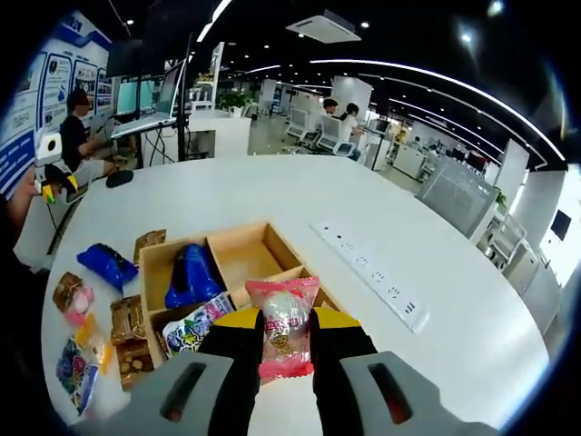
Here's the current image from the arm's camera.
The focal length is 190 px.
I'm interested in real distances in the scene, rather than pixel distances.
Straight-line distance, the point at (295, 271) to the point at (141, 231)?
About 0.291 meters.
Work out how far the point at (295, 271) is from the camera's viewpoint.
Approximately 0.230 meters.
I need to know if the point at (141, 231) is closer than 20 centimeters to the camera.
No.
